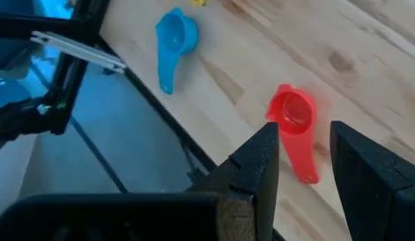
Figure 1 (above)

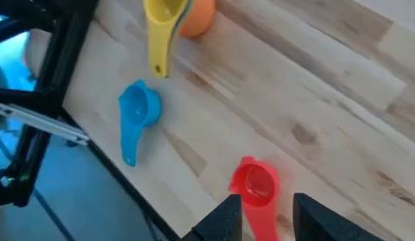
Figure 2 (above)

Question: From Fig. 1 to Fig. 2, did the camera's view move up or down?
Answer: up

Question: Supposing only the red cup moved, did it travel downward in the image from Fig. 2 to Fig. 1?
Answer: no

